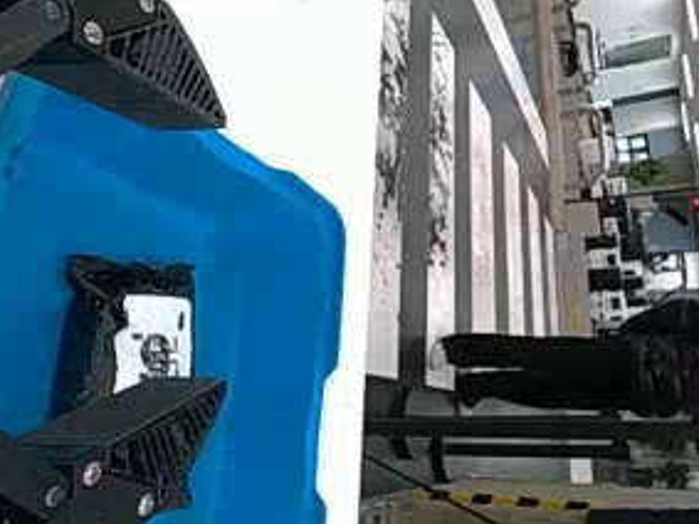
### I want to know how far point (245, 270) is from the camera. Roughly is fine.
16 inches

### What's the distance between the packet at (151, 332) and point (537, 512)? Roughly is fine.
74 inches

